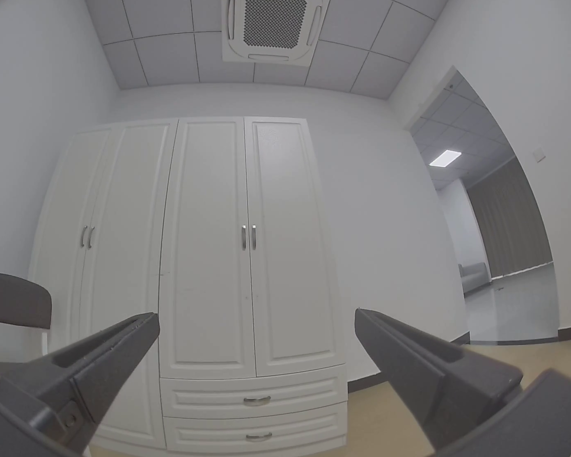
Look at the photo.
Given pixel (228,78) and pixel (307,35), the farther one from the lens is pixel (228,78).
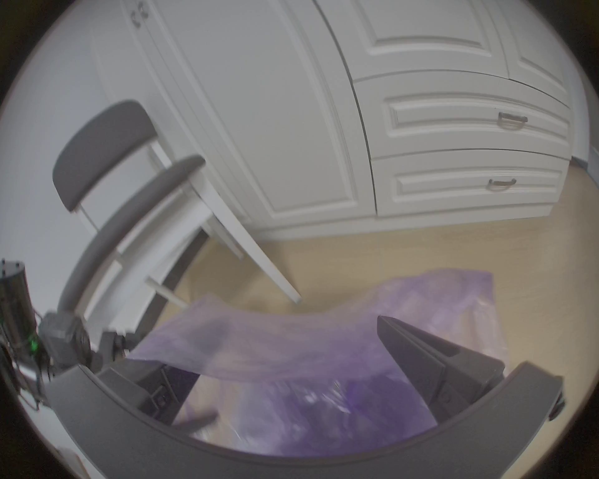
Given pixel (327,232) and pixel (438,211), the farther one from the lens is pixel (327,232).
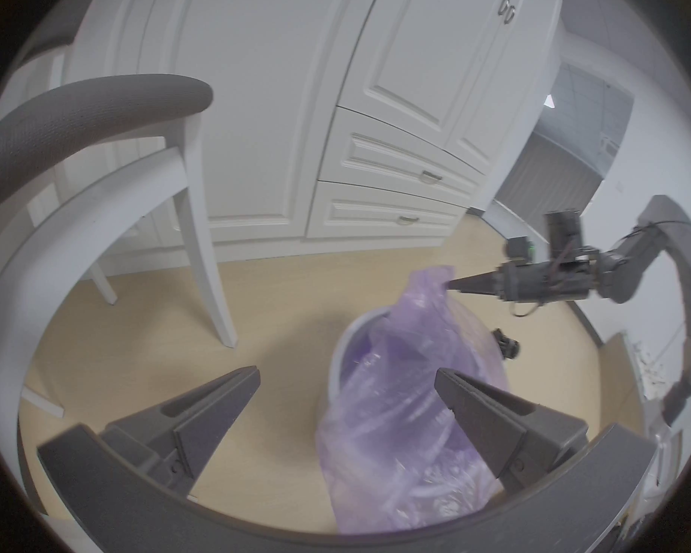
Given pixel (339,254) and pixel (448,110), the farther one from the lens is pixel (339,254).
